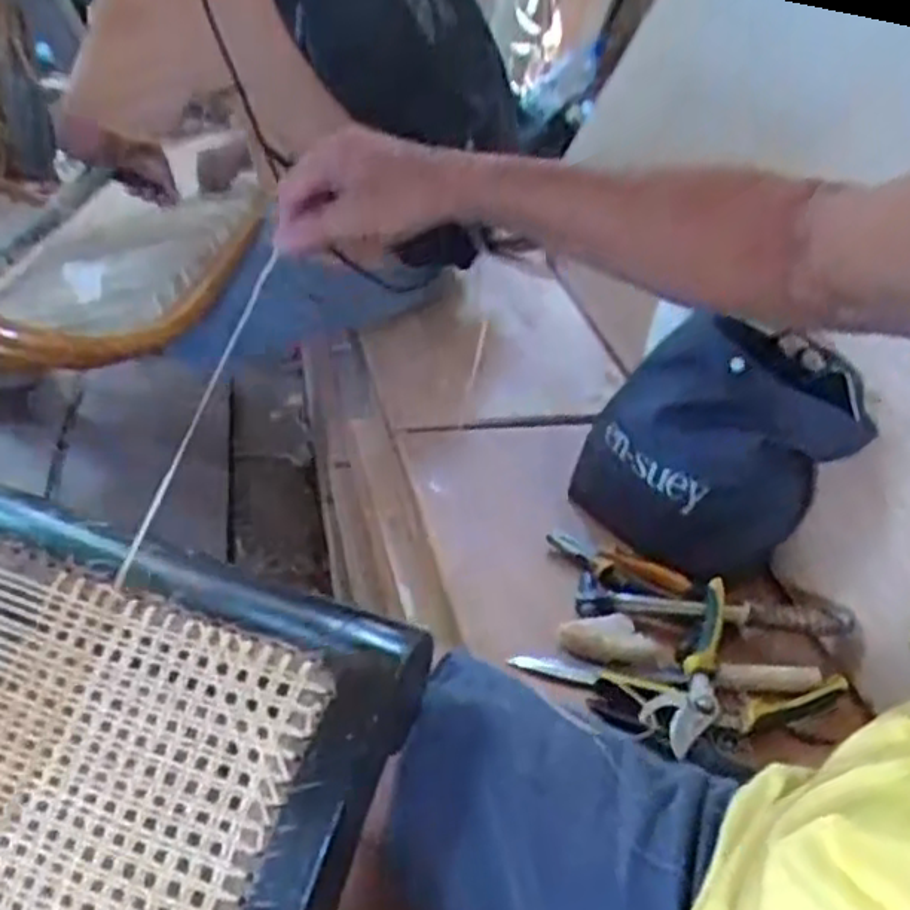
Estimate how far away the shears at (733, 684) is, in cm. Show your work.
Edge pixels: (646, 685), (849, 684)
Actual span parallel to the image plane ≈ 16.5 cm
Span in pixels = √((849 − 646)² + (685 − 684)²) = 203 px
Focal length ≈ 920 px
Depth = focal length × actual span ÷ span in pixels = 920 × 16.5 ÷ 203 = 74.8 cm
